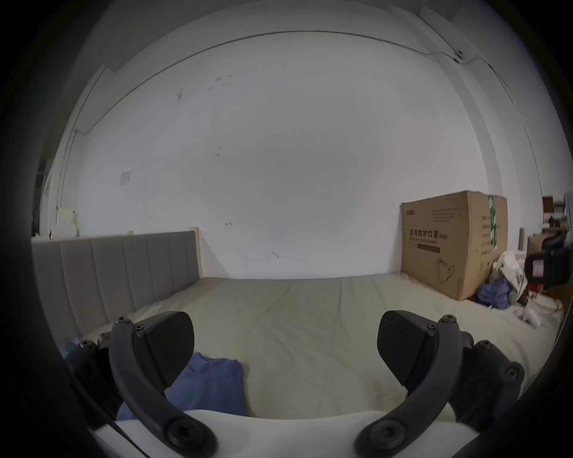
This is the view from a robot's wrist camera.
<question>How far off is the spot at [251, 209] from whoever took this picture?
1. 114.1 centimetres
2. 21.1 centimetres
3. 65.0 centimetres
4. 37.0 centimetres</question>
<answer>1</answer>
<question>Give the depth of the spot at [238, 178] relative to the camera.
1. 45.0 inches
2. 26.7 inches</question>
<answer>1</answer>
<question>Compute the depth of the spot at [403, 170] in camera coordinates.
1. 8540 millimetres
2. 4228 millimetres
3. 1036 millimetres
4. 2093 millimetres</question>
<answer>3</answer>
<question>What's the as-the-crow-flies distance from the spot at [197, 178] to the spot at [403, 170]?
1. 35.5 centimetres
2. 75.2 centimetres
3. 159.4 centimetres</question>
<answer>3</answer>
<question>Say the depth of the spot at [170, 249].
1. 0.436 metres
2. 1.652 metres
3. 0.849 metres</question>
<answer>3</answer>
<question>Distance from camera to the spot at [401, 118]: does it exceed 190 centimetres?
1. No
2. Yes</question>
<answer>1</answer>
